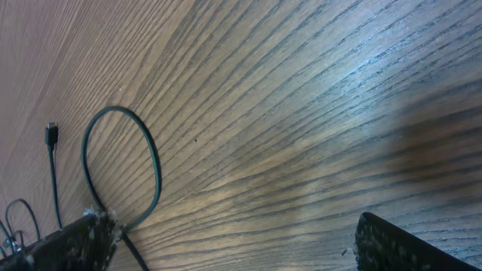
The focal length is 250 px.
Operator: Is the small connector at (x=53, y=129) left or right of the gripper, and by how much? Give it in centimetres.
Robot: 23.7 centimetres left to line up with the small connector at (x=53, y=129).
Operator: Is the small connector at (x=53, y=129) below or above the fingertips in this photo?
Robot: In the photo, the small connector at (x=53, y=129) is above the fingertips.
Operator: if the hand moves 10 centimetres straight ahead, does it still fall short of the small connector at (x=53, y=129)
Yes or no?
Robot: Yes
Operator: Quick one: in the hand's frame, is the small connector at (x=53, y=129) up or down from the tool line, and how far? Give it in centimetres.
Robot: The TCP, moving up or down in the end effector's frame to center on the small connector at (x=53, y=129), needs to go 5.0 centimetres down.
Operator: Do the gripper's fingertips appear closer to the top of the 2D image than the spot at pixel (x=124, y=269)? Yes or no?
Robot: Yes.
